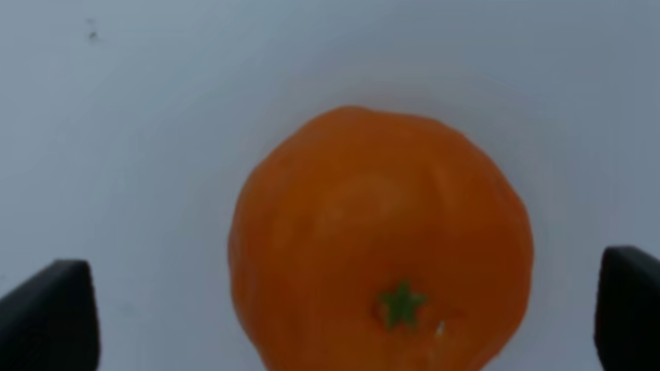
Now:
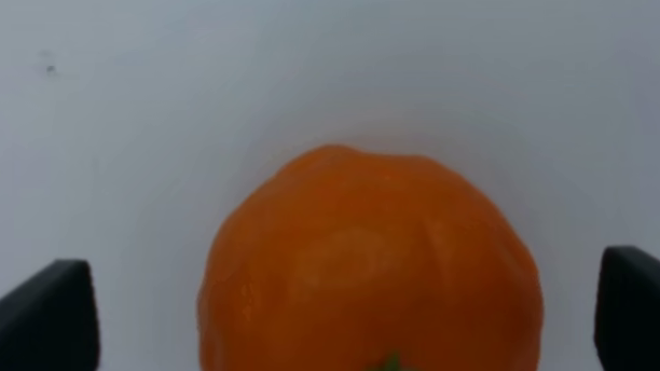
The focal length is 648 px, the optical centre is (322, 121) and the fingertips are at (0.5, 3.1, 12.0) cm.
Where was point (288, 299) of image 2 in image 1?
[314, 232]
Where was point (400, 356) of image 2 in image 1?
[410, 283]
